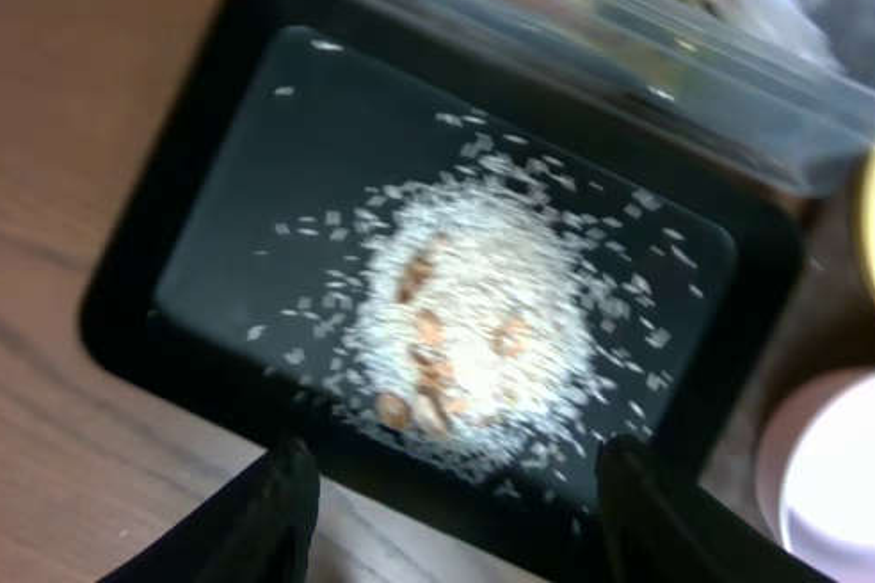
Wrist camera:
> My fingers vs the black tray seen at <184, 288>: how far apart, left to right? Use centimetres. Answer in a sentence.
To line the gripper up with the black tray, it needs to move 12.9 centimeters left.
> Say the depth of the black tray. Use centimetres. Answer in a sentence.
Seen from the camera, the black tray lies at a depth of 27.9 centimeters.
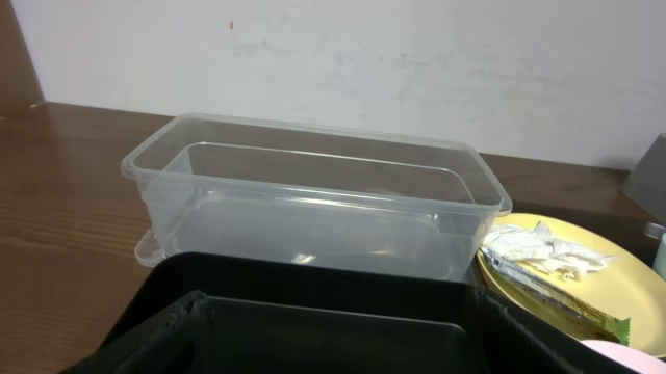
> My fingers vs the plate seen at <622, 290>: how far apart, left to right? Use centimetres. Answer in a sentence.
To line the gripper up with the plate seen at <622, 290>, it needs to move 28.9 centimeters right.
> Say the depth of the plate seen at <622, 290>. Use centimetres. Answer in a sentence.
Seen from the camera, the plate seen at <622, 290> lies at a depth of 33.6 centimeters.
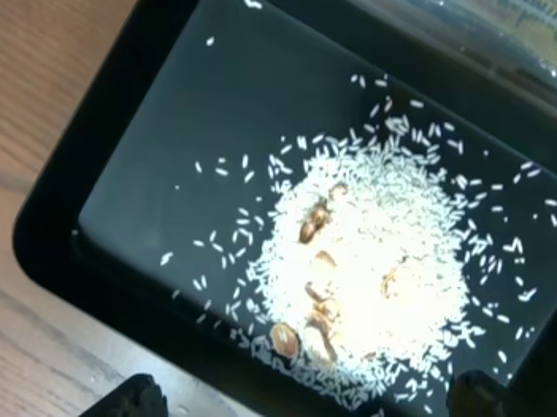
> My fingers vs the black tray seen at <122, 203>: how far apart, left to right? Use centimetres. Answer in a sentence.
To line the gripper up with the black tray, it needs to move 9.5 centimeters left.
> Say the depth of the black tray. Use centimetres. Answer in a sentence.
Seen from the camera, the black tray lies at a depth of 27.6 centimeters.
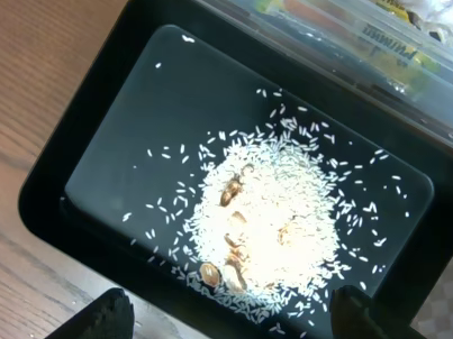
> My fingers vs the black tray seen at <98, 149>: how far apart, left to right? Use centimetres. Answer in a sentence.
To line the gripper up with the black tray, it needs to move 9.8 centimeters left.
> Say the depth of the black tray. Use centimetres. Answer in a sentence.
Seen from the camera, the black tray lies at a depth of 27.7 centimeters.
